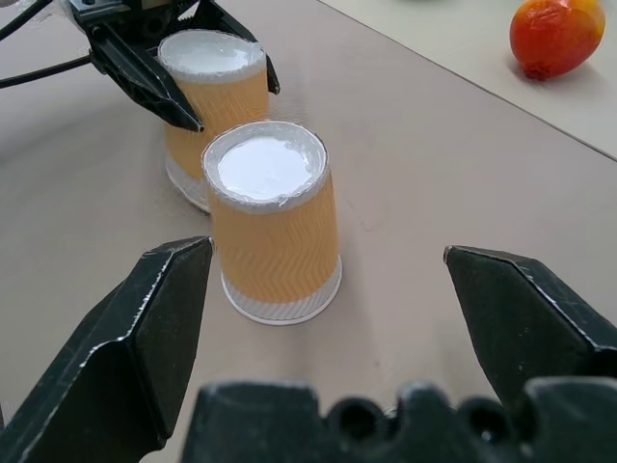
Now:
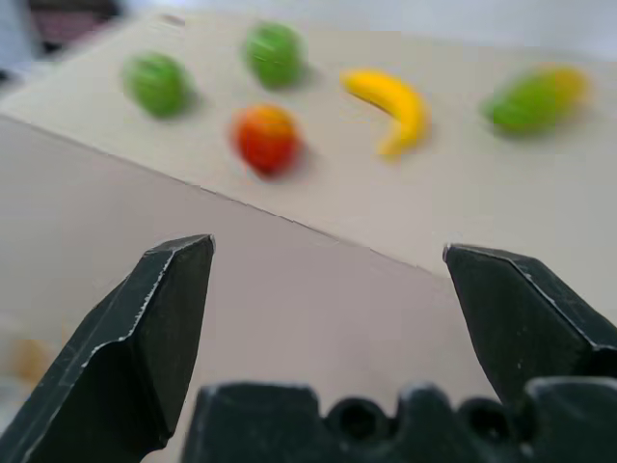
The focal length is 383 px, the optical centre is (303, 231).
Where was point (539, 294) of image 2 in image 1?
on the gripper
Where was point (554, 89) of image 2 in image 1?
out of view
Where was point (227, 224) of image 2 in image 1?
[454, 108]
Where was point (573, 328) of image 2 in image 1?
on the gripper
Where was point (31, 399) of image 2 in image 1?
on the gripper
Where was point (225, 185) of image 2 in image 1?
[452, 71]
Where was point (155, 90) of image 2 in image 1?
out of view
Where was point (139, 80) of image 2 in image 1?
out of view
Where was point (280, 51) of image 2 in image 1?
out of view
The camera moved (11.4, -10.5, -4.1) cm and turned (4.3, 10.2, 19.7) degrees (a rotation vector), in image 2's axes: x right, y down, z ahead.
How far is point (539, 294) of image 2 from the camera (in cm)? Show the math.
Match in image 1: it moves with the camera, so can't triangulate
Estimated depth ≈ 6.7 cm
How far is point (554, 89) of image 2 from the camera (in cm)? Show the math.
Match in image 1: out of view, so can't triangulate
Estimated depth ≈ 38.4 cm
